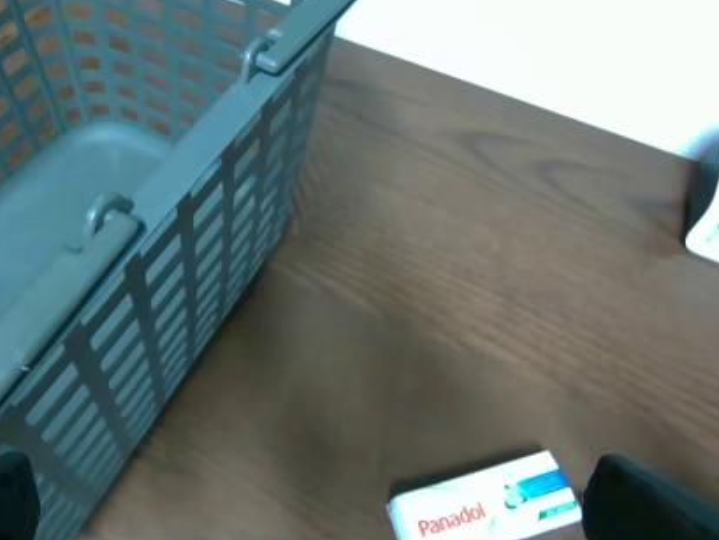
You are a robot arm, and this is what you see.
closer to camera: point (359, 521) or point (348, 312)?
point (359, 521)
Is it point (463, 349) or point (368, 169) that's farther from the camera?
point (368, 169)
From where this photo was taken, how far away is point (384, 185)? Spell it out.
fifty-eight centimetres
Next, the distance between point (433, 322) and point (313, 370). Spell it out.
eleven centimetres
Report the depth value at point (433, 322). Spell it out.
fifty centimetres
